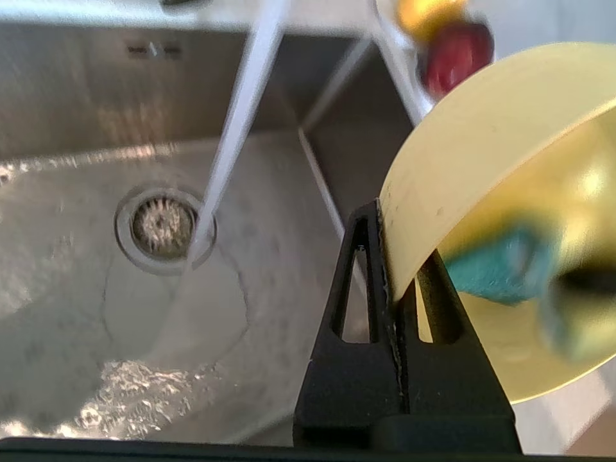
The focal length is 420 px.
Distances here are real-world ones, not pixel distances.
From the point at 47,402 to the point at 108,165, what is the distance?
26.2cm

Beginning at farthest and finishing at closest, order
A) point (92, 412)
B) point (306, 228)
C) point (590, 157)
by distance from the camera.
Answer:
1. point (306, 228)
2. point (92, 412)
3. point (590, 157)

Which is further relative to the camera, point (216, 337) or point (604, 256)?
point (216, 337)

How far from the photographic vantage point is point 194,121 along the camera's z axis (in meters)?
0.516

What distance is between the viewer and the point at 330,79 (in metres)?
0.527

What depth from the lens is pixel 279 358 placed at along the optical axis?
520 mm

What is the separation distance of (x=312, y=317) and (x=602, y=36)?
0.458 m

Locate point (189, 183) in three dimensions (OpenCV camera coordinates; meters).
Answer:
(-0.149, -0.060, 0.547)

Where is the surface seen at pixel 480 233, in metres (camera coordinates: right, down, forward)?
(0.072, 0.001, 0.168)

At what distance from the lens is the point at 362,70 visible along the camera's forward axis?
49.7 cm

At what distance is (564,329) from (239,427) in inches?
15.98

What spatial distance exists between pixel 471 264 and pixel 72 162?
479 mm

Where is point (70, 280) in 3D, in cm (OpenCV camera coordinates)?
(-25.0, 5.3, 46.1)

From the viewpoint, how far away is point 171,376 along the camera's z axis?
0.466m

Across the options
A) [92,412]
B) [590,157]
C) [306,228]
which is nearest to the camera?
[590,157]

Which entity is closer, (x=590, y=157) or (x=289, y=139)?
(x=590, y=157)

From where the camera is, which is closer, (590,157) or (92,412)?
(590,157)

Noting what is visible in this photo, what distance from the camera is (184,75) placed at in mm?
435

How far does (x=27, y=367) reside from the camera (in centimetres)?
42.0

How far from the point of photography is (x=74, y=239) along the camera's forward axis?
47.6cm

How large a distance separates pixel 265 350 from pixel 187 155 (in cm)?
26.9

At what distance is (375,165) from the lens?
20.59 inches

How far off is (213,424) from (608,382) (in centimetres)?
44.8
